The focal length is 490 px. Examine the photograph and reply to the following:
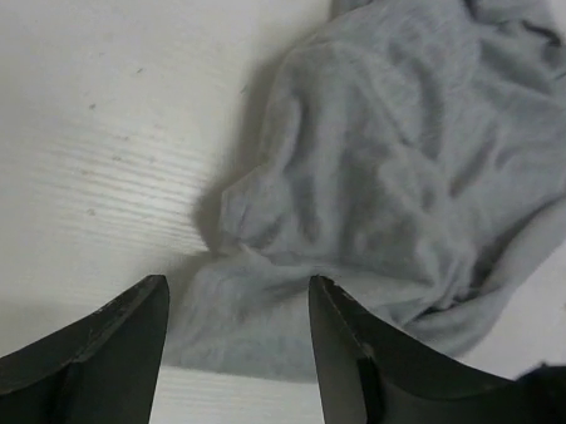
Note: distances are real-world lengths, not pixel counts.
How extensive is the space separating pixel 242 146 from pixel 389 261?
0.331 feet

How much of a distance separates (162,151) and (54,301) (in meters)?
0.081

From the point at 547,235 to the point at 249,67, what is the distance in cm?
26.2

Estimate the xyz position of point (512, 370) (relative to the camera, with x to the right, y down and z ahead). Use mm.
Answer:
(169, 117, 365)

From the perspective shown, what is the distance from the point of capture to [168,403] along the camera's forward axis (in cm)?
21.6

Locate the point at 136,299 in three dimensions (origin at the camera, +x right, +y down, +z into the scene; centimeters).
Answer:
(-3.6, 2.2, 11.8)

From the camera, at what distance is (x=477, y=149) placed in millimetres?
356

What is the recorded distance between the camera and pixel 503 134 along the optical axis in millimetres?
375

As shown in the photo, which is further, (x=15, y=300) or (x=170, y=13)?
(x=170, y=13)

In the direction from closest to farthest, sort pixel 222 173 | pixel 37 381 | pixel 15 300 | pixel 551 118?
pixel 37 381 → pixel 15 300 → pixel 222 173 → pixel 551 118

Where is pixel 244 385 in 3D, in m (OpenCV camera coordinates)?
(-0.019, 0.086, 0.238)

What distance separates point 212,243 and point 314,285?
0.106 meters

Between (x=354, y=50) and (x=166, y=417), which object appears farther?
(x=354, y=50)

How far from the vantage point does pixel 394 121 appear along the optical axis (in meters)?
0.291

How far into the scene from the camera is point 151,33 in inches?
8.85

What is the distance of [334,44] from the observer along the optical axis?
0.864 ft

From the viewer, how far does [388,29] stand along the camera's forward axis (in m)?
0.301

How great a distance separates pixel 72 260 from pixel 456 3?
1.000 feet

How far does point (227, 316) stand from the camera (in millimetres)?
225

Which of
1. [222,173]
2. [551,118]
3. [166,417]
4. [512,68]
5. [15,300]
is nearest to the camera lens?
[15,300]

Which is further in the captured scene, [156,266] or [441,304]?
[441,304]

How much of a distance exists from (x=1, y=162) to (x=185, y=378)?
0.400 ft

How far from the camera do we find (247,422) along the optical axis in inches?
9.37
